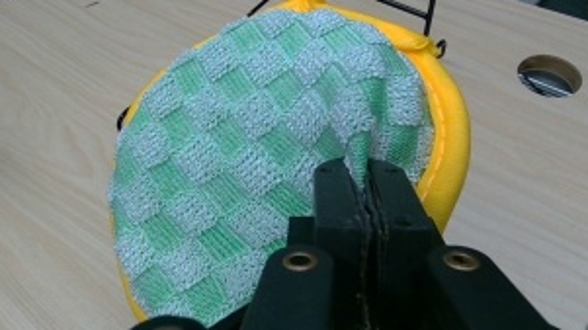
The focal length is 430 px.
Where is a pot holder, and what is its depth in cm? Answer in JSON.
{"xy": [266, 176], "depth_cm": 11.4}
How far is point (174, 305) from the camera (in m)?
0.113
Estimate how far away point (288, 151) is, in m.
0.115
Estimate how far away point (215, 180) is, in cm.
12.0
